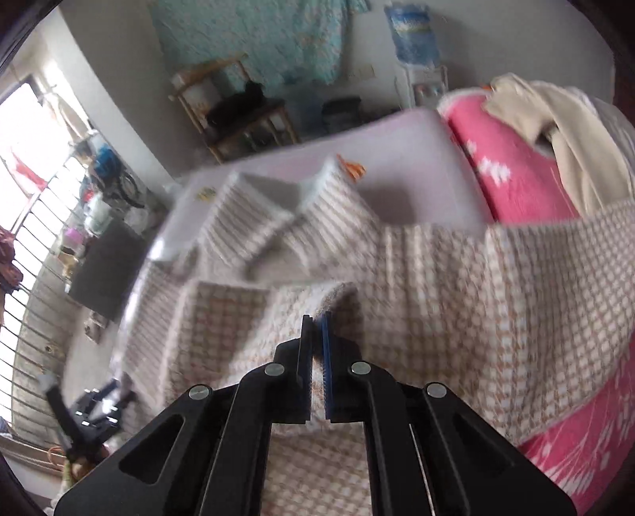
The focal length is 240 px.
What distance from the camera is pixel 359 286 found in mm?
219

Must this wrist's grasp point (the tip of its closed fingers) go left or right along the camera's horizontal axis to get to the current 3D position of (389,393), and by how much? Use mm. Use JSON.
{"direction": "right", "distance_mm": 22}

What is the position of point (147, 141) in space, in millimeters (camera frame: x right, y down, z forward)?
(-972, -700, 1040)

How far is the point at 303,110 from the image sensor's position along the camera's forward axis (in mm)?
1313

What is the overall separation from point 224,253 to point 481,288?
0.29 m

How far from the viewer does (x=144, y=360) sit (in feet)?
0.80

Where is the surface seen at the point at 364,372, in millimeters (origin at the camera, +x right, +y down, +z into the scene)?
(17, 37, 75)

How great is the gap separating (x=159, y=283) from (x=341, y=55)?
1454 millimetres

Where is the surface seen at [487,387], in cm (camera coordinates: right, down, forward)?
(11.8, 8.6, 11.9)

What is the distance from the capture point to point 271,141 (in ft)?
4.86

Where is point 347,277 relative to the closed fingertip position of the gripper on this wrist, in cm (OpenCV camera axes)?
(3.1, -2.2, 10.1)

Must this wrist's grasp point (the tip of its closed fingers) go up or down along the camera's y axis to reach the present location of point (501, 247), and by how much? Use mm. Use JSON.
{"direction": "up", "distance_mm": 47}

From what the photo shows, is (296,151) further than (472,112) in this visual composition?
Yes

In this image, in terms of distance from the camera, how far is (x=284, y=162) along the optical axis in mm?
419

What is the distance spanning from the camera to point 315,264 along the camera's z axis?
25.4 cm

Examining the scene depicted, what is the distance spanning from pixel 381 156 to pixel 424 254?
0.626ft

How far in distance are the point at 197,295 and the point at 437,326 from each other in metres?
0.20

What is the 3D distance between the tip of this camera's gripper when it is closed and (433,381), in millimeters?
101

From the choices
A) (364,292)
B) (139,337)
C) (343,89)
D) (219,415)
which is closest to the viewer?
(219,415)

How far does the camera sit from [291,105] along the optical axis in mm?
1291

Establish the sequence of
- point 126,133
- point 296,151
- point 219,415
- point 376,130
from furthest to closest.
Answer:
point 126,133
point 296,151
point 376,130
point 219,415

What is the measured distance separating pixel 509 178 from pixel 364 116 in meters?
1.21

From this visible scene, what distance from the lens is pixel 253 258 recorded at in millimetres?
285

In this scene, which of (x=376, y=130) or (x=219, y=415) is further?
(x=376, y=130)

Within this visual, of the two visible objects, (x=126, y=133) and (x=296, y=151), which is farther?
(x=126, y=133)

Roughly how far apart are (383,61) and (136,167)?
1.66 m

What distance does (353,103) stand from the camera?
1104 mm
